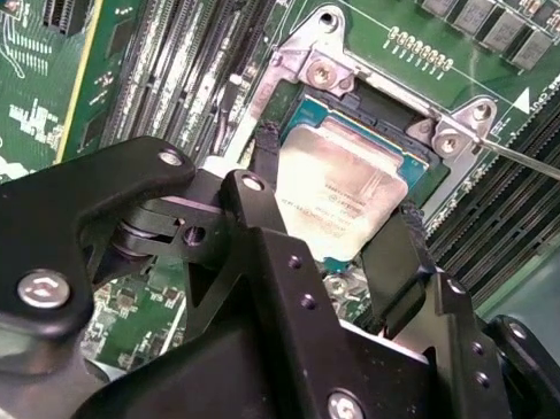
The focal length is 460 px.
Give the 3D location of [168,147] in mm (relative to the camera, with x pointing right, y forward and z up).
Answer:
(-26, 109, 15)

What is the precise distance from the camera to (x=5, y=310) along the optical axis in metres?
0.057

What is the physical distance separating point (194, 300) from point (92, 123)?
6.6 centimetres

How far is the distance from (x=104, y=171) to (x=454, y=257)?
13.4cm

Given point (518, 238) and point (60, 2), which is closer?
point (60, 2)

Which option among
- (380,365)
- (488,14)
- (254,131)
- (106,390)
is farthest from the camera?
(254,131)

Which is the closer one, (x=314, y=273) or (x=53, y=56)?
(x=314, y=273)

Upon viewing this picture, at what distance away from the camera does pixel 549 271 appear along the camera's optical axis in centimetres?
17.1

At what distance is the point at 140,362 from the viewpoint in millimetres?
223

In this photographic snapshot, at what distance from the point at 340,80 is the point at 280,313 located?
0.086 m

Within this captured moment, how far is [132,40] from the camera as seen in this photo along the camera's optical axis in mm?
136

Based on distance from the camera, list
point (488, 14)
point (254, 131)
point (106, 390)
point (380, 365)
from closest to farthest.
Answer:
point (106, 390) < point (380, 365) < point (488, 14) < point (254, 131)

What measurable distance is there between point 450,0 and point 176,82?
0.268 feet

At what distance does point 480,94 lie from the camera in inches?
5.53

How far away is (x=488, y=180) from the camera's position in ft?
0.510

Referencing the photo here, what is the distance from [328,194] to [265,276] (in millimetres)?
70

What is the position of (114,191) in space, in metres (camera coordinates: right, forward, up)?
(-0.031, 0.087, 0.003)

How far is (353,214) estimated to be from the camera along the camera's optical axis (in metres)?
0.149

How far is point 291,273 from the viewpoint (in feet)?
0.268

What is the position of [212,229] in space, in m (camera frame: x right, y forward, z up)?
(-0.016, 0.106, -0.005)

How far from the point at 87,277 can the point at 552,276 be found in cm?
16.8

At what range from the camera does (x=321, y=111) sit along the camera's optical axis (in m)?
0.137
